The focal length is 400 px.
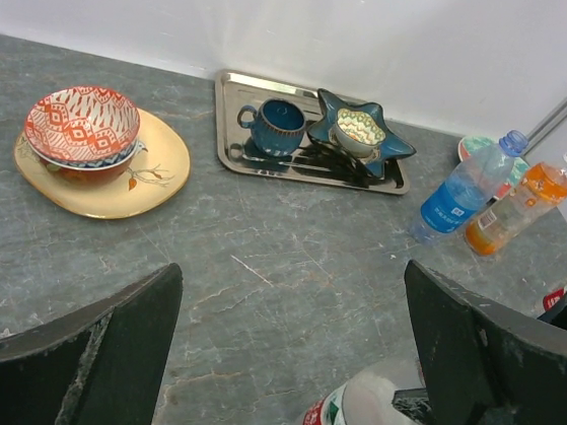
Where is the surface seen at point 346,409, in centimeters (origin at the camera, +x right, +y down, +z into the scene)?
(4.9, 15.2, 29.9)

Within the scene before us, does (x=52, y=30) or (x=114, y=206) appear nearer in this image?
(x=114, y=206)

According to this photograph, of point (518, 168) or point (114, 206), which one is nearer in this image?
point (114, 206)

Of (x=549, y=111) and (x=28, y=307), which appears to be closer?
(x=28, y=307)

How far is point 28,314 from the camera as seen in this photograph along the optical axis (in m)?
0.396

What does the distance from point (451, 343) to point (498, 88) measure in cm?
92.2

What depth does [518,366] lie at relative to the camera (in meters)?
0.072

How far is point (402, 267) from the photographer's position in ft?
1.962

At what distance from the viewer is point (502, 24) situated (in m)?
0.743

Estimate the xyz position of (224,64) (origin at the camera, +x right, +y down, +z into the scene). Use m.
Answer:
(-0.108, -0.272, 0.740)

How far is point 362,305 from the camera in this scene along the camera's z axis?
531 millimetres

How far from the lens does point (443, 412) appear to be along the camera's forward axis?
0.109 meters

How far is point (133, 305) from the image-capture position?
106mm

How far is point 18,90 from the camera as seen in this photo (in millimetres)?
569

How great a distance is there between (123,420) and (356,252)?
20.09 inches

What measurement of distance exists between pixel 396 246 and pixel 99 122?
45.4 centimetres

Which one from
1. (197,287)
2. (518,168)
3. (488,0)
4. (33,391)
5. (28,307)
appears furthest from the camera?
(518,168)

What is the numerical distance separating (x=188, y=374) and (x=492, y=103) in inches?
33.89

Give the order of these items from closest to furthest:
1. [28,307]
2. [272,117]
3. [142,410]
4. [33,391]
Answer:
[33,391], [142,410], [28,307], [272,117]

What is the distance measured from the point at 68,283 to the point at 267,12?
0.523 metres

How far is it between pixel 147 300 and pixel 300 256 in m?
0.440

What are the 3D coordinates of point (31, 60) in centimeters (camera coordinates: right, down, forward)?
(-38.0, -23.0, 61.4)

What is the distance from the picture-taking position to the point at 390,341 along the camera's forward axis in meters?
0.510
